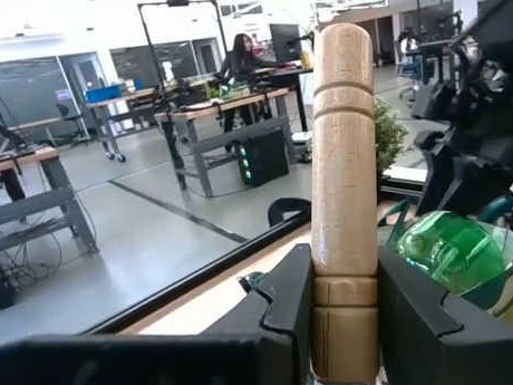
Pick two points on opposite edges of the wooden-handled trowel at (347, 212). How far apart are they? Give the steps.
Physical size ≈ 1.7 cm
Edge pixels: (311, 212), (376, 212)
Size in the image = 376 - 311 = 65 px
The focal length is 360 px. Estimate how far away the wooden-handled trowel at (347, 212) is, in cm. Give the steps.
Depth = focal length × physical size / size in the image = 360 × 1.7 / 65 = 9.4 cm
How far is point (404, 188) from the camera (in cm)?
77.7
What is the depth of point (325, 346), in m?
0.086
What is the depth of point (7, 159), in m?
2.341
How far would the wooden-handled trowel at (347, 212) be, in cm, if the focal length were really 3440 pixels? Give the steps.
Depth = focal length × physical size / size in the image = 3440 × 1.7 / 65 = 90.0 cm
